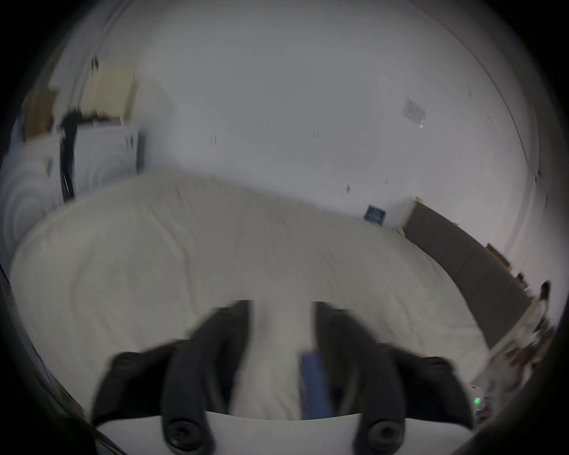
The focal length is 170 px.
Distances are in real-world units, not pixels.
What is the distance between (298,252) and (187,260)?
32.3 centimetres

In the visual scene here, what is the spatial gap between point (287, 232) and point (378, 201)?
91.0cm

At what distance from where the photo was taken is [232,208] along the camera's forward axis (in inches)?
25.24

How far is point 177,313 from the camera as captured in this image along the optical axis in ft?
0.769

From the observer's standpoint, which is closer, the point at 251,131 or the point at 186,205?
the point at 186,205

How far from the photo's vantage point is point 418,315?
39.3cm

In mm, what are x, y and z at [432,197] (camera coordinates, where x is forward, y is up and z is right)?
(1110, 274, 1309)

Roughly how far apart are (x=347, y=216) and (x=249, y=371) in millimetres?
986

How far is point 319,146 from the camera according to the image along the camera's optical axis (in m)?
0.981

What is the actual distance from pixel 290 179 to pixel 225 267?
0.843m

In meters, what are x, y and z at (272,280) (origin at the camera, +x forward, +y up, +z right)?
(0.387, -0.123, -0.030)

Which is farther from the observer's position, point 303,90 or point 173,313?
point 303,90

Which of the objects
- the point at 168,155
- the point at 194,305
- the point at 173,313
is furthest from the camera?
the point at 168,155

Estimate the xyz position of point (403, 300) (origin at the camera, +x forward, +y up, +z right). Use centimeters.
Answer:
(44.5, -24.5, 40.2)

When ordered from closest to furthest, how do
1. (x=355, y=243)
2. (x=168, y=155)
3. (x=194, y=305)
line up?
(x=194, y=305), (x=355, y=243), (x=168, y=155)

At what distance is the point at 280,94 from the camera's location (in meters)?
0.828

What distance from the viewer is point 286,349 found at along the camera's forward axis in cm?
24.9

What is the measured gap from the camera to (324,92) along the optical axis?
0.813 metres

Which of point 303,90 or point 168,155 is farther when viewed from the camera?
point 168,155

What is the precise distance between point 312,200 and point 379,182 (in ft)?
1.695

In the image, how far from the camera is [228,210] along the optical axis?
615 millimetres

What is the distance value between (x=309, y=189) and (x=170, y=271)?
3.207 ft

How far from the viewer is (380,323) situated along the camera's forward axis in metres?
0.354
